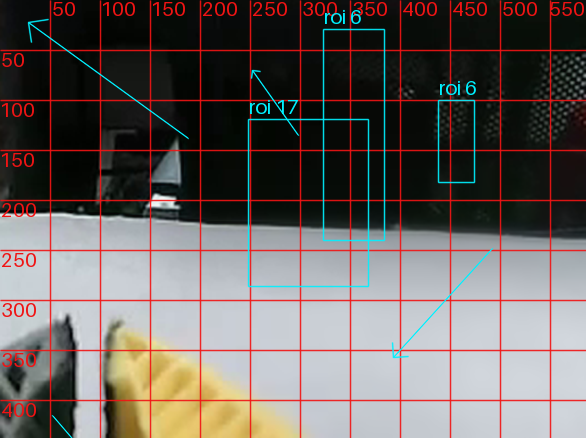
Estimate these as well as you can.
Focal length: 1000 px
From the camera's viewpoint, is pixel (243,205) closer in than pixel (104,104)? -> Yes.
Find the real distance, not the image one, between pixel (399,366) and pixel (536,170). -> 36.2 cm.
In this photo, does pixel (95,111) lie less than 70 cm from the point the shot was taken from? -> No.
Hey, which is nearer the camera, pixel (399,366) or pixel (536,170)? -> Pixel (399,366).
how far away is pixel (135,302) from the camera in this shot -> 41.4 cm.
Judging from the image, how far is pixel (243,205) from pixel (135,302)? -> 32.4 cm.
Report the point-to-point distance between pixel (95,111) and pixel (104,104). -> 2.0 cm.
